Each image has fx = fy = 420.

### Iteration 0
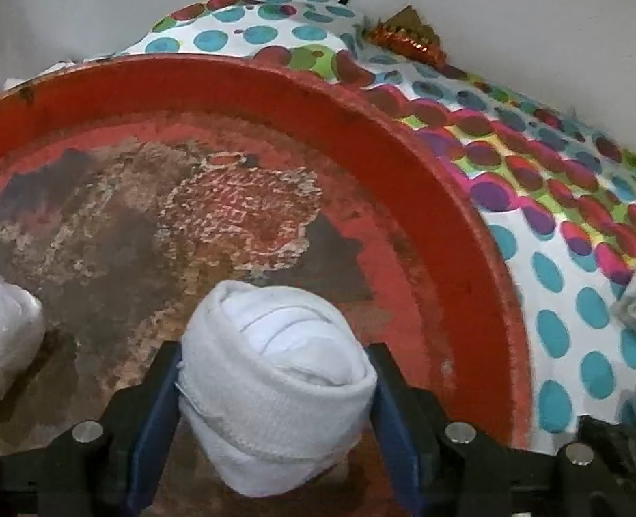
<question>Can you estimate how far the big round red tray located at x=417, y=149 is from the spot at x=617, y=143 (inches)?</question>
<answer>9.7in</answer>
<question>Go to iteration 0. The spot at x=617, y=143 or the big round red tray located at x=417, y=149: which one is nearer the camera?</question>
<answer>The big round red tray located at x=417, y=149</answer>
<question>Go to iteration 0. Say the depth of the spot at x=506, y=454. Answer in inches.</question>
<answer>2.7in</answer>

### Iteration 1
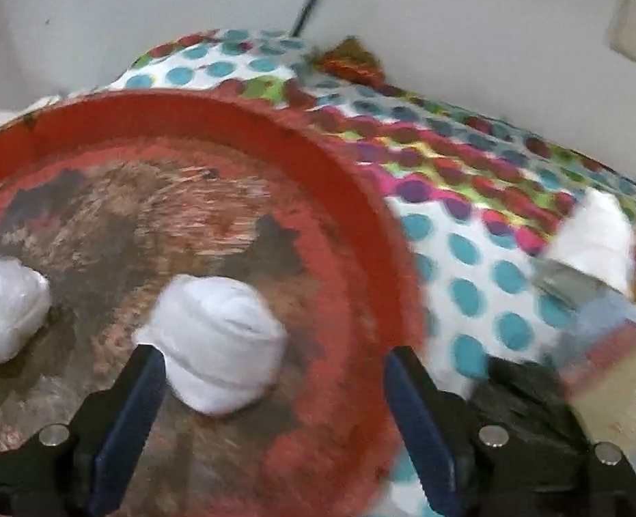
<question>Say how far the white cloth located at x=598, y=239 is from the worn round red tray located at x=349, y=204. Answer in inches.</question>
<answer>6.0in</answer>
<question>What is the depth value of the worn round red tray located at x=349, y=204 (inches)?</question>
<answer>9.2in</answer>
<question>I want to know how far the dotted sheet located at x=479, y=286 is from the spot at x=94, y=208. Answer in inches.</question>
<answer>9.6in</answer>

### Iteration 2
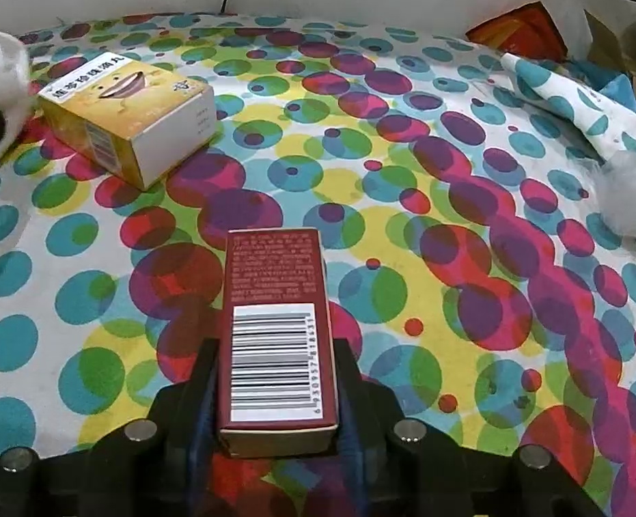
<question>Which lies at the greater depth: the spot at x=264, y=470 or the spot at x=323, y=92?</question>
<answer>The spot at x=323, y=92</answer>
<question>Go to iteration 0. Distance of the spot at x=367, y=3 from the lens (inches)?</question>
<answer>12.5in</answer>
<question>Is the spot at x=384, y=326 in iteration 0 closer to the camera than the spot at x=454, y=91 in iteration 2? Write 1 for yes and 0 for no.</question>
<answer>1</answer>
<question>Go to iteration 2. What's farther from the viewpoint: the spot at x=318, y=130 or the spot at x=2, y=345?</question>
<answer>The spot at x=318, y=130</answer>
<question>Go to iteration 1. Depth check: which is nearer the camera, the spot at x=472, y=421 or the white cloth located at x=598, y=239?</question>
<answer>The spot at x=472, y=421</answer>
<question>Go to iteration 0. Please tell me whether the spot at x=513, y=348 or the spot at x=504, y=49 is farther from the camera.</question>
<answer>The spot at x=504, y=49</answer>
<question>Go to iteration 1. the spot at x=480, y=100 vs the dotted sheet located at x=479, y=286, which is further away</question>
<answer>The spot at x=480, y=100</answer>
